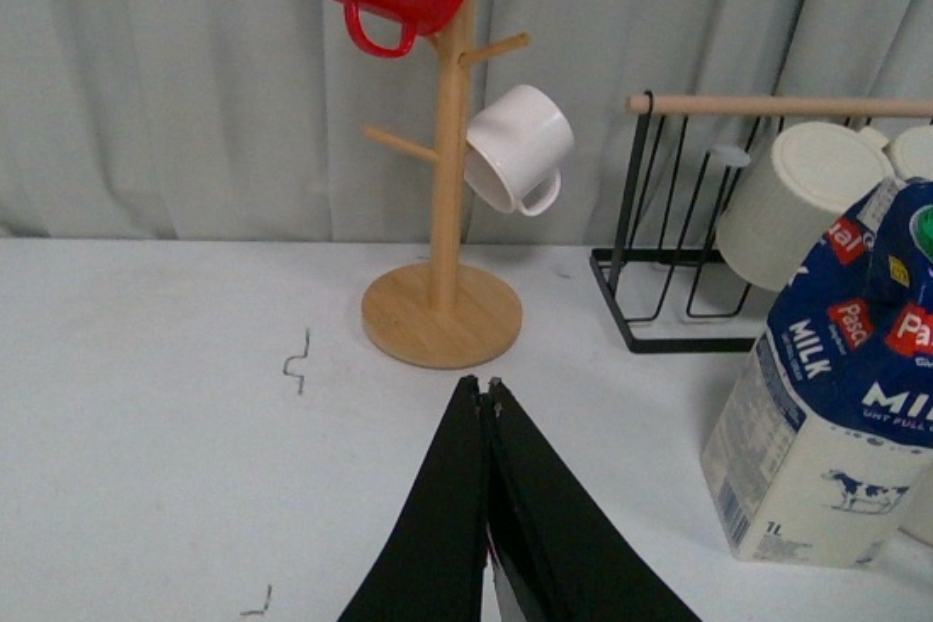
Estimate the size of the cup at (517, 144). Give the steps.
True size ≈ 9.0 cm
Endpoints: (498, 209), (535, 89)
Size in the image = √((535 - 498)² + (209 - 89)²) = 126 px
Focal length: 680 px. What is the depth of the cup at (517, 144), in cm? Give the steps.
Distance = focal length · true size / size in the image = 680 · 9.0 / 126 = 48.6 cm
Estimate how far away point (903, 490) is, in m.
0.308
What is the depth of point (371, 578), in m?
0.063
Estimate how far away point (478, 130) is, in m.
0.469
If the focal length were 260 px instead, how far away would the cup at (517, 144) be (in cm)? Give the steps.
Distance = focal length · true size / size in the image = 260 · 9.0 / 126 = 18.6 cm
